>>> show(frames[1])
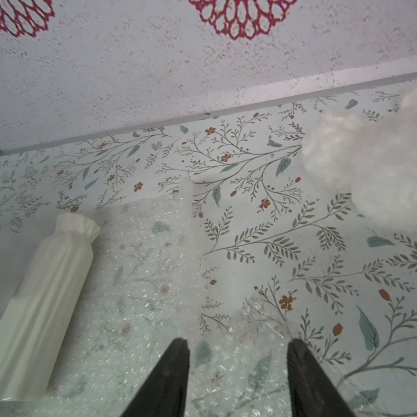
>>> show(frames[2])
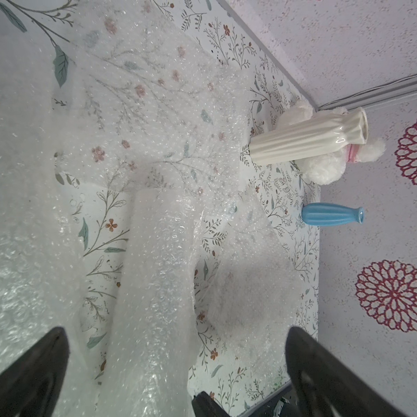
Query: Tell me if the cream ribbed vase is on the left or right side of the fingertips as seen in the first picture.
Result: Left
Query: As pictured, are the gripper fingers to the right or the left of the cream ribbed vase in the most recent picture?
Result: Left
